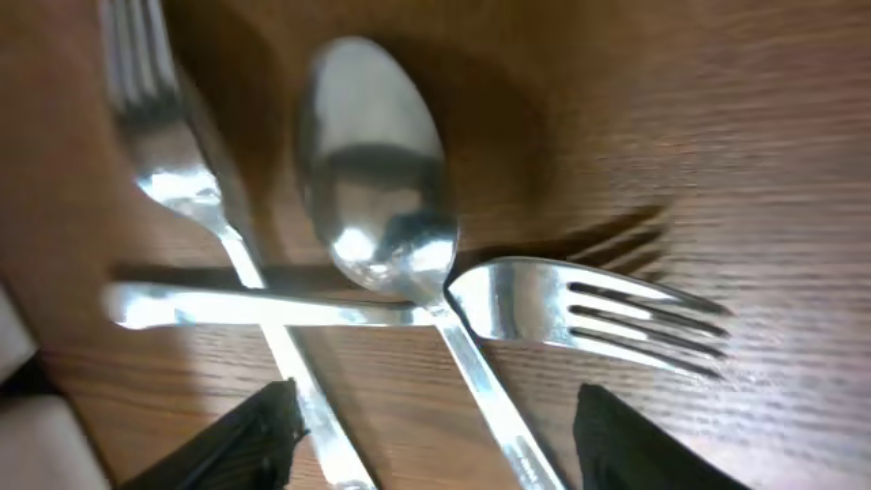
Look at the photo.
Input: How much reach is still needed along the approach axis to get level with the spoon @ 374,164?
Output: approx. 0.029 metres
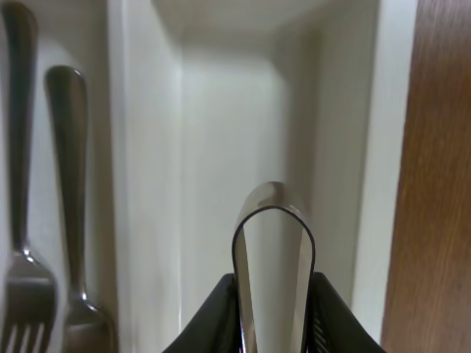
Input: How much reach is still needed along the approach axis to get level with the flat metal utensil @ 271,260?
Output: approx. 0.071 metres
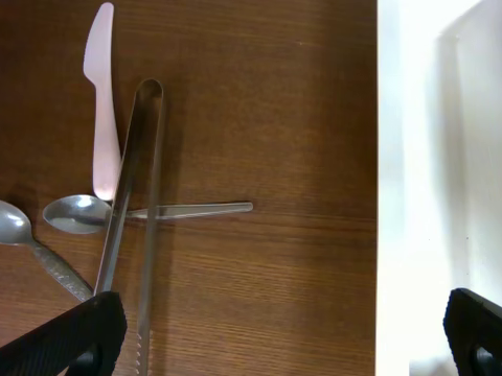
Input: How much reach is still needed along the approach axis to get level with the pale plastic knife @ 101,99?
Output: approx. 0.198 metres
